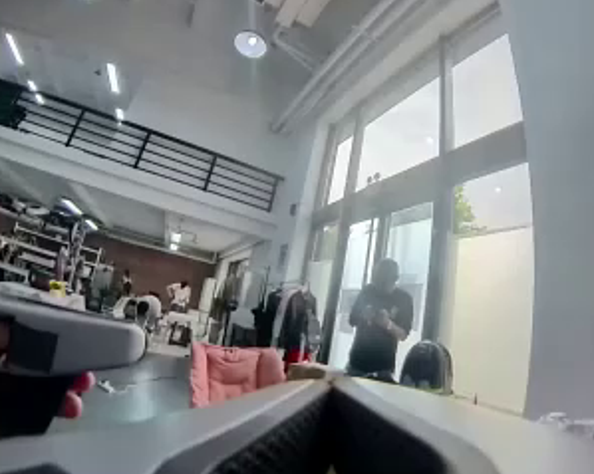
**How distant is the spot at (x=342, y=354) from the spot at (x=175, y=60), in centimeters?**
About 534.1 centimeters.

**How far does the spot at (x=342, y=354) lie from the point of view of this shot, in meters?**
About 3.136 meters.

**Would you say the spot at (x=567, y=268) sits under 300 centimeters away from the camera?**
Yes.

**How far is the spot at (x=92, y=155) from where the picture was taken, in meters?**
About 3.981 meters.

